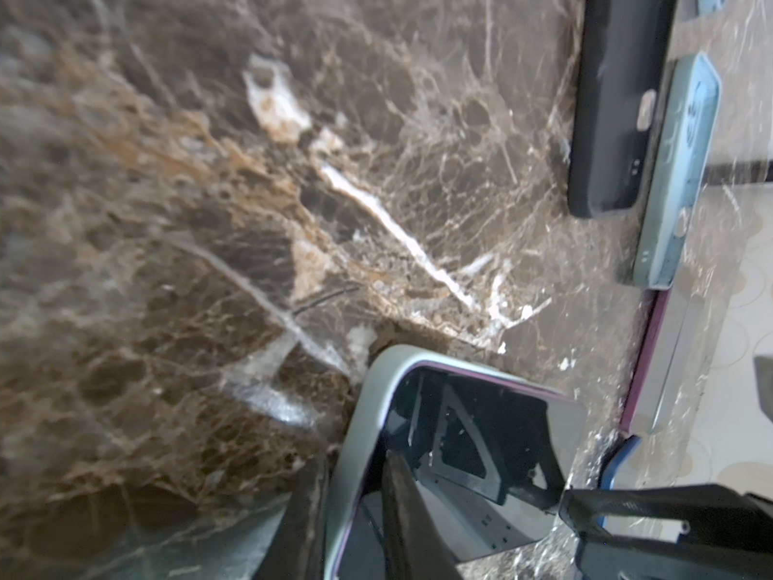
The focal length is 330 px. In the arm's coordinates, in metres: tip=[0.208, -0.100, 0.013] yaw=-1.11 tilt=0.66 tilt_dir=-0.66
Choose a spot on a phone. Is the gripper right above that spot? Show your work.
Phone: at (484, 433)
Going straight down, the gripper lands at: (350, 477)
Gap right in the picture ≈ 0.062 m
Gap up in the picture ≈ -0.008 m (measured in the arm's xy plane; from this camera angle, the point appears above the landing spot)
Picture right, in the arm's axes = (cos(yaw), sin(yaw)) = (cos(-1.11), sin(-1.11)) = (0.445, -0.896)
Picture up, in the arm's axes = (-sin(yaw), cos(yaw)) = (0.896, 0.445)
Move = gap right × picture right + gap up × picture up = 0.062 × (0.445, -0.896) + (-0.008) × (0.896, 0.445) = (0.020, -0.059) m
Goal = tip + move = (0.208, -0.100) + (0.020, -0.059) = (0.228, -0.159) m
Length of the move = √(0.020² + (-0.059)²) = 0.062 m
Lined up (within 0.02 m)? 0.062 ≥ 0.02, so no
